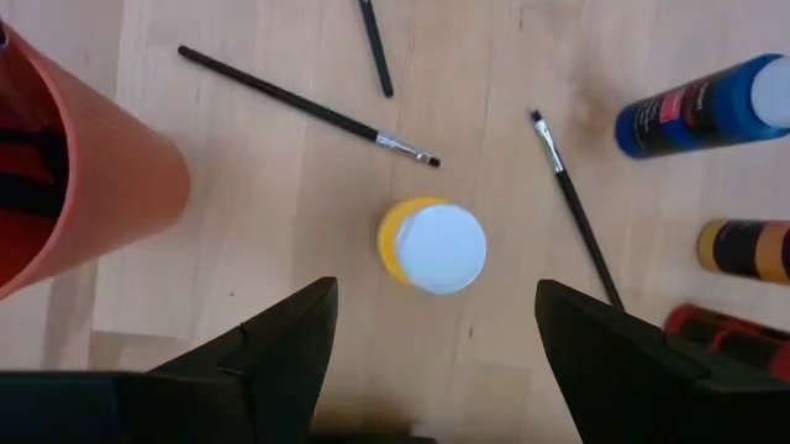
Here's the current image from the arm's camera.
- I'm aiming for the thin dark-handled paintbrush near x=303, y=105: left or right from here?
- left
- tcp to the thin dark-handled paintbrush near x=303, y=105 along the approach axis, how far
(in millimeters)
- 115 millimeters
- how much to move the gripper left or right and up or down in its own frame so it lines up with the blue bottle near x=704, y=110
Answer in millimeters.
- 122 millimeters to the right, then 44 millimeters up
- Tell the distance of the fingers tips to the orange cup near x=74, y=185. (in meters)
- 0.095 meters
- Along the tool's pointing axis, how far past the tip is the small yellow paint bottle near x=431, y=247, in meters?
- 0.012 meters
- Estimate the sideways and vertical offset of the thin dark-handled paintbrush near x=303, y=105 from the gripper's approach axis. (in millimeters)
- 59 millimeters to the left, then 44 millimeters up
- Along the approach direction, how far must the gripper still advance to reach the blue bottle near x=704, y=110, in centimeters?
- 8.3 centimeters
